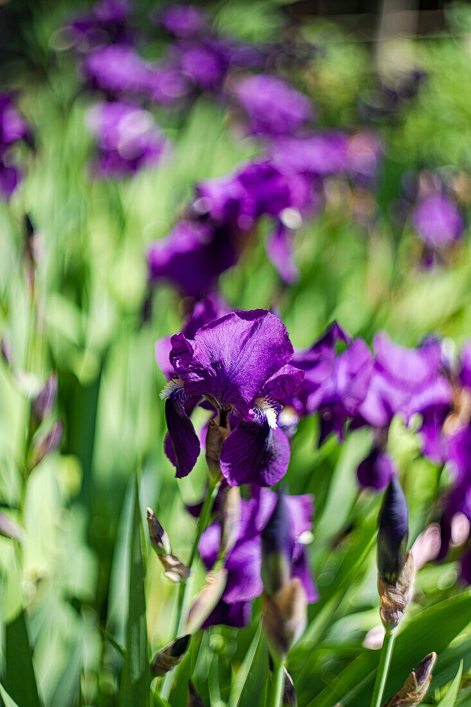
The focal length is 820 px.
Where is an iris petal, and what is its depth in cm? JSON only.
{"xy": [180, 432], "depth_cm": 43.8}
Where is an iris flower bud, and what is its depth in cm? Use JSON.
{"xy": [394, 556], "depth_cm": 41.0}
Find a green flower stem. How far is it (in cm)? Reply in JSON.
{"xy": [190, 563], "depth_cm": 43.6}
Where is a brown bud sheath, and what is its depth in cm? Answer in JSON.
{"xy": [285, 617], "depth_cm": 37.8}
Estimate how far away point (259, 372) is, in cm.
42.6
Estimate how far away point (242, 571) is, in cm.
48.2
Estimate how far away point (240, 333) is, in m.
0.419
